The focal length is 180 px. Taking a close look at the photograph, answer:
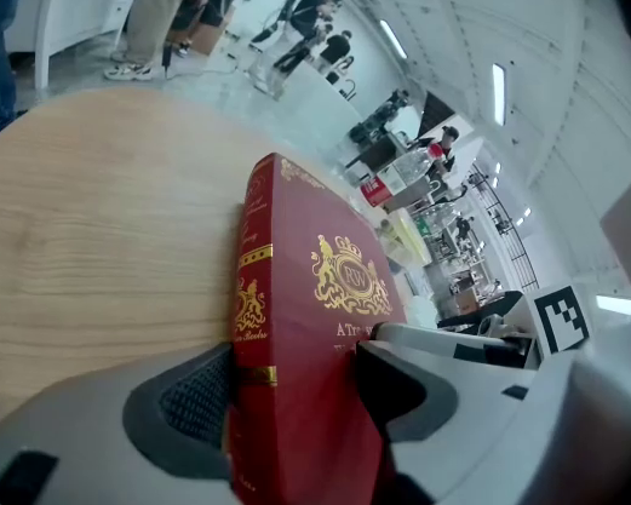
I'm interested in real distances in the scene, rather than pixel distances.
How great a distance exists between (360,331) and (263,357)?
6.3 centimetres

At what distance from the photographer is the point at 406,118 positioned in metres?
4.211

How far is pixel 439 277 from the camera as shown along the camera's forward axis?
3653 millimetres

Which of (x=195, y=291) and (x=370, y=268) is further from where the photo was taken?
(x=370, y=268)

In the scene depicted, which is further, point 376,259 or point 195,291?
point 376,259

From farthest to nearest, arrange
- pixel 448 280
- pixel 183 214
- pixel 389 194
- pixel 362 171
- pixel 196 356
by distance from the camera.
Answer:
pixel 448 280
pixel 362 171
pixel 389 194
pixel 183 214
pixel 196 356

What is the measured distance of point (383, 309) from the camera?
0.430 ft

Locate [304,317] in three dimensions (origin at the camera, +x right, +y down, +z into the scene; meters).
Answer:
(-0.005, 0.032, 0.085)

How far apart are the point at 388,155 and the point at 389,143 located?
0.185m

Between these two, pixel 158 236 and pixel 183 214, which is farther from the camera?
pixel 183 214

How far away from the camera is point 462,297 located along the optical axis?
3.096 m

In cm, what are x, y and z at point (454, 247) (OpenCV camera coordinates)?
(276.0, -10.2, 322.8)

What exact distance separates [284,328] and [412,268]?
400 millimetres

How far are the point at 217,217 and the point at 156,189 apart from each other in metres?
0.056

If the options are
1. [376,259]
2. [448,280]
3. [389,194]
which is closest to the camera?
[376,259]

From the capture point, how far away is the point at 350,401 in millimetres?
80

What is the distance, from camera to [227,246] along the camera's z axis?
0.139 meters

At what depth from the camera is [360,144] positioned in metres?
4.354

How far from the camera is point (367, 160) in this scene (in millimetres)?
2337

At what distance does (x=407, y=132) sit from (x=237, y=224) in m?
6.252

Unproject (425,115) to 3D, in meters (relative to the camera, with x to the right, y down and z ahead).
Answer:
(3.155, -3.784, 4.090)

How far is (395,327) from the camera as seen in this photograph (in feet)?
0.337

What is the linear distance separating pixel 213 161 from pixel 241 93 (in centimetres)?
186.8
